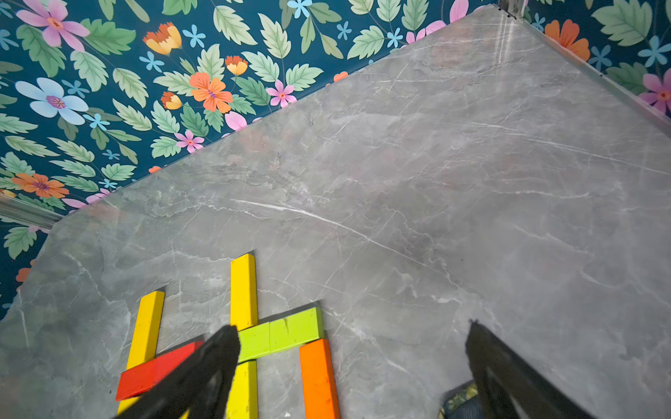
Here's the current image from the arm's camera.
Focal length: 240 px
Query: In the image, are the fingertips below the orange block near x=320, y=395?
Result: No.
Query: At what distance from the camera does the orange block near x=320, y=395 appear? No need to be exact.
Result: Its depth is about 9 inches.
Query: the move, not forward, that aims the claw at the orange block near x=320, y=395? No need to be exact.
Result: 1 inch to the left and 7 inches down to line up with the orange block near x=320, y=395.
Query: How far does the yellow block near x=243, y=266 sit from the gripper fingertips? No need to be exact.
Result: That's about 11 inches.
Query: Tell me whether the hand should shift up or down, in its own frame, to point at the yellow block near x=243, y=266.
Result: In the gripper's own frame, pointing straight at the yellow block near x=243, y=266 requires the gripper to move down.
